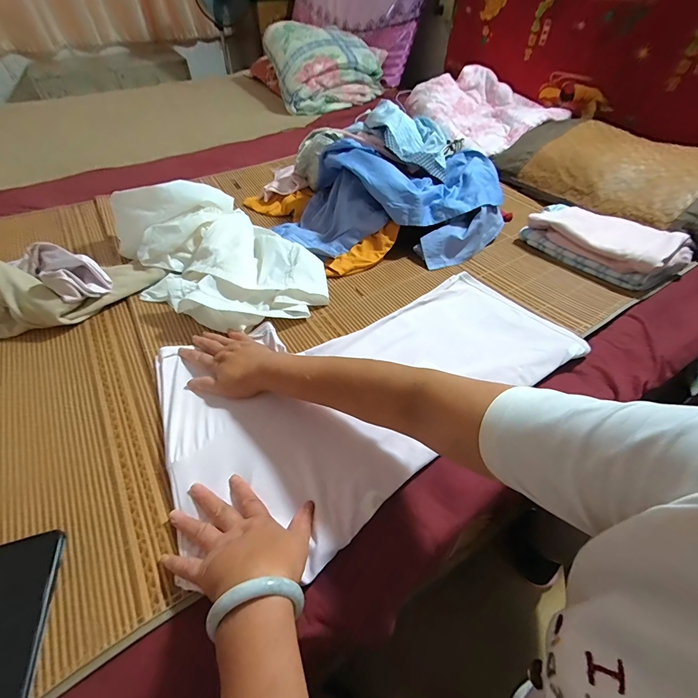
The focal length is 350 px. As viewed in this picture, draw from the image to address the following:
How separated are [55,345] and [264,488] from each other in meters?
0.439

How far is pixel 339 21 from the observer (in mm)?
1773

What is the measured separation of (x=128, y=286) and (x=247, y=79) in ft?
5.471

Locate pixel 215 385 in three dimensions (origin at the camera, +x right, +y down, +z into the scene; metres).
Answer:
(-0.191, 0.053, 0.503)

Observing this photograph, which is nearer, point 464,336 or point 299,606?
point 299,606

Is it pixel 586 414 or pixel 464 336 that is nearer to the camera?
pixel 586 414

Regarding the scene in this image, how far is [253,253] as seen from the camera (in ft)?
2.265

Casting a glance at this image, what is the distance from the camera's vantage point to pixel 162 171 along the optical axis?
1.058 m

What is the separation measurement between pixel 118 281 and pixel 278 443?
46.8cm

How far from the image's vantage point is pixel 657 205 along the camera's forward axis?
705mm

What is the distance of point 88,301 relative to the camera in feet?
1.977

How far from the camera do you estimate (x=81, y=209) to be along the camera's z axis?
86.5 centimetres

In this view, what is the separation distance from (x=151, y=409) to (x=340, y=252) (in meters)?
0.469

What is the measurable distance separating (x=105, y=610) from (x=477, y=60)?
5.743 feet

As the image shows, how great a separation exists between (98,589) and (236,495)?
0.149 m

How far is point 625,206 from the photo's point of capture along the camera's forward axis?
0.750 meters

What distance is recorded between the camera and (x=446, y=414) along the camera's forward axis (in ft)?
1.072

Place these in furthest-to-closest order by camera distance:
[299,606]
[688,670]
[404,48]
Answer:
[404,48] → [299,606] → [688,670]

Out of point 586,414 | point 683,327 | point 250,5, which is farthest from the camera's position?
point 250,5

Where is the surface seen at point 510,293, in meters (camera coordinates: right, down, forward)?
(0.307, -0.105, 0.668)

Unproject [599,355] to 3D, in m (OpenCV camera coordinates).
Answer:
(0.397, 0.011, 0.559)

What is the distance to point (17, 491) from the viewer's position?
41.6 centimetres

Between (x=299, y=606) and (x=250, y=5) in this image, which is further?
(x=250, y=5)
